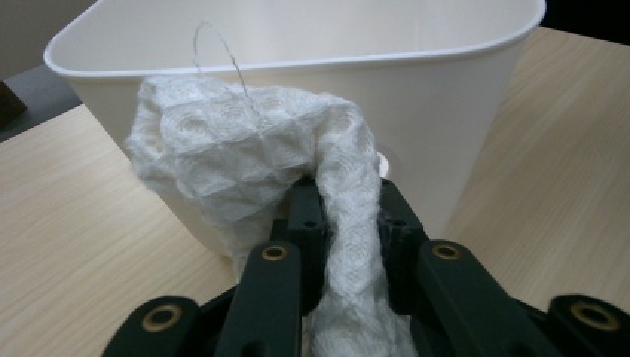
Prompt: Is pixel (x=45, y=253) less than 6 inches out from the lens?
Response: No

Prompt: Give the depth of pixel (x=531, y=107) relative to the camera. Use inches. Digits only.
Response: 11.4

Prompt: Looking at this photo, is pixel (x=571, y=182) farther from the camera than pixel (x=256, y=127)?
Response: Yes

